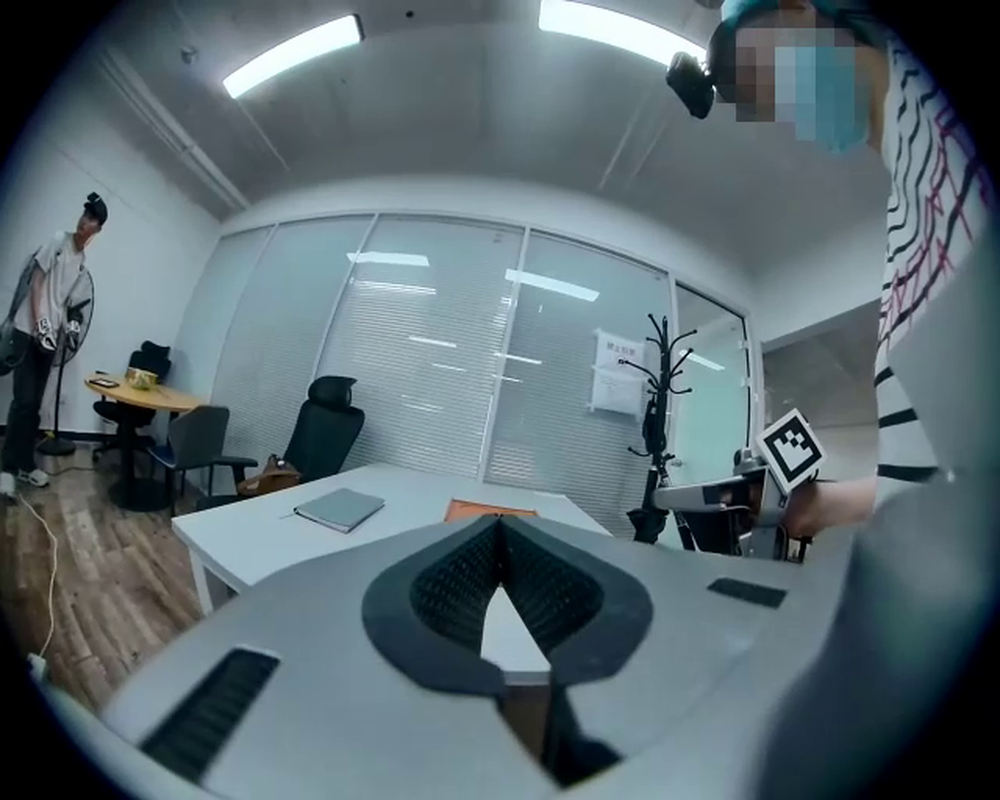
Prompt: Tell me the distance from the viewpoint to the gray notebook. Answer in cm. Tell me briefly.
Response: I'd say 50.2 cm.

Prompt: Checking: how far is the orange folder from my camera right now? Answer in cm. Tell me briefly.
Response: It's roughly 56.6 cm from the lens.

